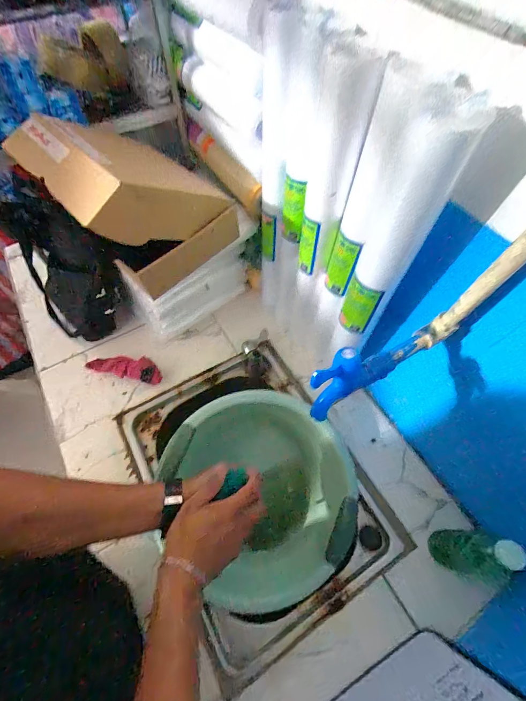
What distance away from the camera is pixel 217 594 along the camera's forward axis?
1.697 feet

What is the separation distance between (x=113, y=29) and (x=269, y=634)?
4.025ft

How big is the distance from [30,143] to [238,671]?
33.15 inches

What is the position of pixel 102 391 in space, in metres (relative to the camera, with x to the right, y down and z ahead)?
(-0.346, 0.088, 0.666)

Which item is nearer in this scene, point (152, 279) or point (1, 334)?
point (152, 279)

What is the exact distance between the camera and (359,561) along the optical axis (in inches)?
20.99

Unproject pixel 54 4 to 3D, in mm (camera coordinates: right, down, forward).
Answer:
(-312, -519, 462)

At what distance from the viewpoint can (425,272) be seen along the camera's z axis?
38.4 centimetres

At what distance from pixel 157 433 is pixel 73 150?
1.673 ft

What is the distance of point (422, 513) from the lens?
55.6 centimetres

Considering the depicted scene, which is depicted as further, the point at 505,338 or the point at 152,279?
the point at 152,279

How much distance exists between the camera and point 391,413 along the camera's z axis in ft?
2.083

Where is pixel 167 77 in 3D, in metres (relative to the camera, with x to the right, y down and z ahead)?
(-0.199, -0.571, 0.646)

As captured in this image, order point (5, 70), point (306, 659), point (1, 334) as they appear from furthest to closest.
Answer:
point (1, 334) → point (5, 70) → point (306, 659)

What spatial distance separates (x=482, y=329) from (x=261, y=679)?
0.577 m

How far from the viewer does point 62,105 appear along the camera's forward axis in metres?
0.535

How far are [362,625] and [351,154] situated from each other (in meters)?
0.666

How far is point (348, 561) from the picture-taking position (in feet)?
1.760

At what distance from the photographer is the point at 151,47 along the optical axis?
66.9cm

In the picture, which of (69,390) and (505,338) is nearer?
(505,338)

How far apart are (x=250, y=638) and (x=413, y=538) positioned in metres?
0.312

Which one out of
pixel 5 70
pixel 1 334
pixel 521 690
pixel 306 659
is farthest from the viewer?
pixel 1 334

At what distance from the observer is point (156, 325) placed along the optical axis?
662mm
